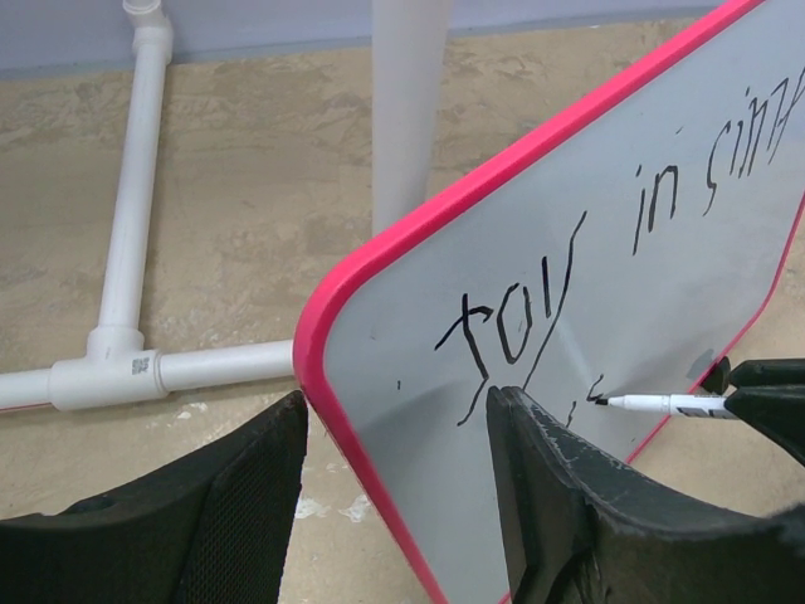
If only the right half of the picture were kept, would the part of the whiteboard at (570, 282) be cropped out?

No.

Would the NumPy slice img[:, :img.shape[1] // 2] include the part of the whiteboard at (570, 282)?

No.

Would it be wrong to say the white marker at (692, 405) is in the left half of the picture?

Yes.

